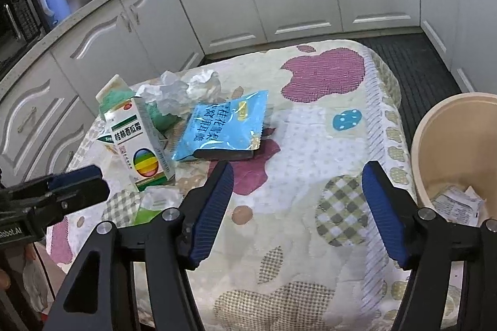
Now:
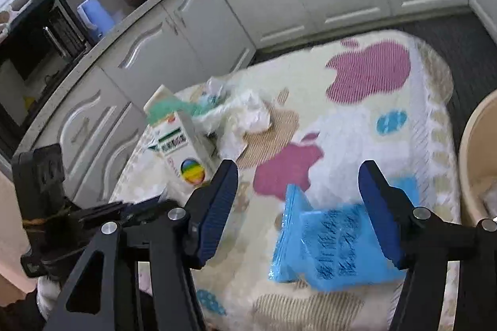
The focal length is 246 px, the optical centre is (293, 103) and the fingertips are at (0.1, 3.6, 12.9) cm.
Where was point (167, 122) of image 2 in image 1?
[123, 108]
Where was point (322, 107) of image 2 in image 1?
[277, 105]
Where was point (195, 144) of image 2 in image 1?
[149, 135]
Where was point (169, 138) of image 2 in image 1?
[124, 126]
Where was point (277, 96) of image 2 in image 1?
[232, 94]
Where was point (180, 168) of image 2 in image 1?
[133, 158]
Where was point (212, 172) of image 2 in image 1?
[165, 164]
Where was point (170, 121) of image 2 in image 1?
[126, 108]
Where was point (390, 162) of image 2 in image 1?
[347, 155]
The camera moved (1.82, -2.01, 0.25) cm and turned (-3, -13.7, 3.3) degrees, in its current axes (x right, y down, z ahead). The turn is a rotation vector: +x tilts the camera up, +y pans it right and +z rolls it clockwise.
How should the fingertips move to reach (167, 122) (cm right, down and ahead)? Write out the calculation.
In image 1: (123, 108)
Lens distortion: too large to triangulate
Depth ≈ 26.8 cm
Right of the camera ≈ -15.2 cm
Down from the camera ≈ 2.3 cm
Offset = (right, down, depth) − fingertips = (-15.2, 2.3, 26.8) − (0.1, 3.6, 12.9) = (-15.3, -1.3, 13.9) cm
Is that point where the fingertips would close? no
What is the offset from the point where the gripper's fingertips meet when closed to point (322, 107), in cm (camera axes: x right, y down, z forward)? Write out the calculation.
In image 1: (277, 105)
Lens distortion: small
Corrected for the turn = (277, 105) rotated by (3, 13.7, -3.3) degrees = (336, 91)
Shift in y = 91 − 107 = -16 px
Pixels from centre = 91 − 103 = -12 px
Depth = (focal length × move down − pixels from centre × move ahead) ÷ shift = (246 × (-2.01) − (-12) × 0.25) ÷ (-16) = (-494.46 − (-3)) ÷ (-16) = -491.46 ÷ (-16) = 30.7 cm
Right of the camera = (x − centre x) × depth ÷ focal length = (322 − 293) × 30.7 ÷ 246 = 3.6 cm
Down from the camera = (y − centre y) × depth ÷ focal length = (107 − 103) × 30.7 ÷ 246 = 0.5 cm
Offset = (right, down, depth) − fingertips = (3.6, 0.5, 30.7) − (0.1, 3.6, 12.9) = (3.5, -3.1, 17.8) cm
Is that point where the fingertips would close? no
